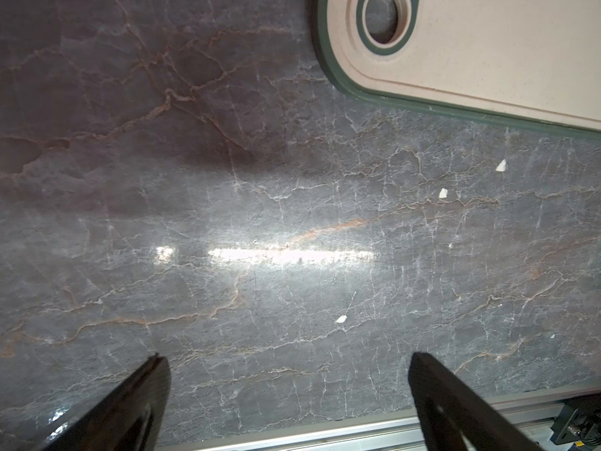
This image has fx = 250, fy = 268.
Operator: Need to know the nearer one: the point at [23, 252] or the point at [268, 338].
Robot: The point at [23, 252]
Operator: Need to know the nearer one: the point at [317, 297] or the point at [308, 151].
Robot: The point at [308, 151]
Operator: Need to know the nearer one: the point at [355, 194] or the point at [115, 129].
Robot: The point at [115, 129]
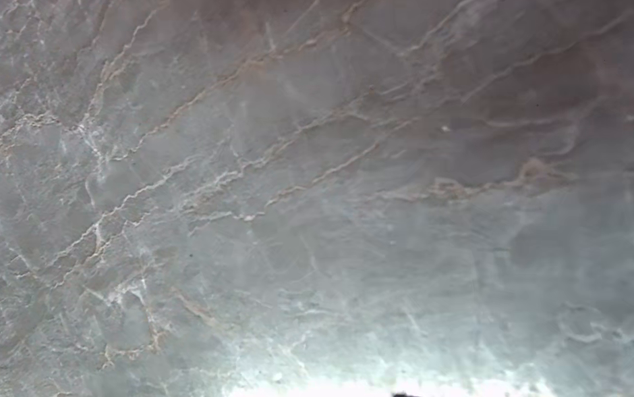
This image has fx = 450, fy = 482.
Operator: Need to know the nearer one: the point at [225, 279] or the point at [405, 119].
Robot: The point at [405, 119]
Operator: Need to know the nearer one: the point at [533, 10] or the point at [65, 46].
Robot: The point at [533, 10]
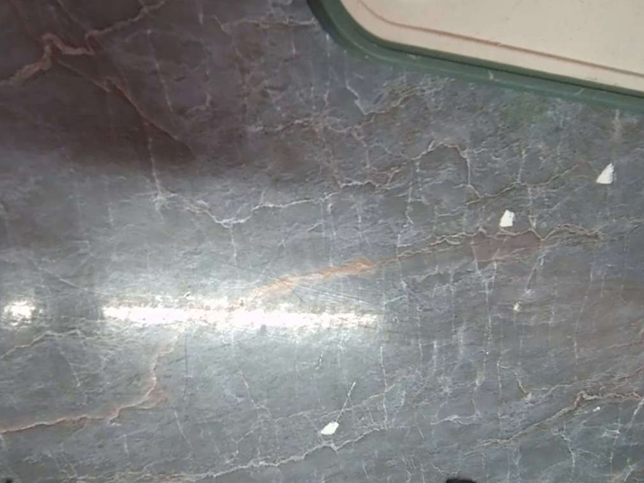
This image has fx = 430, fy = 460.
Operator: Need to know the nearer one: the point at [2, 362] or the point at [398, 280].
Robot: The point at [2, 362]
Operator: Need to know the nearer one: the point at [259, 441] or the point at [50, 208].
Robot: The point at [50, 208]
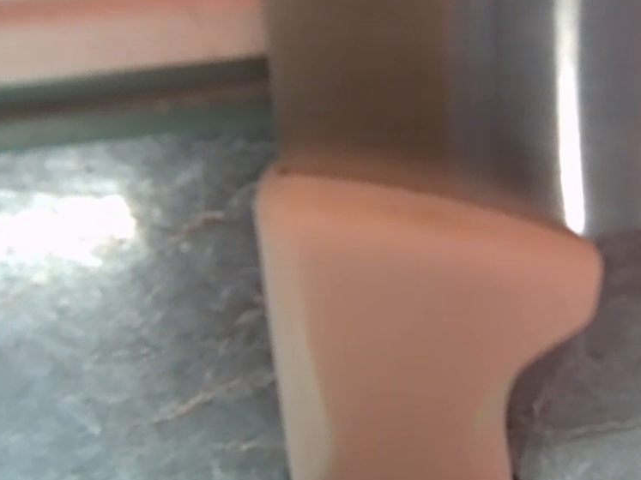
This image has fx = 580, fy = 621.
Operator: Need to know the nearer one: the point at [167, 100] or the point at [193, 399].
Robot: The point at [167, 100]
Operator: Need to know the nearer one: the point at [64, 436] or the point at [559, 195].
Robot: The point at [559, 195]
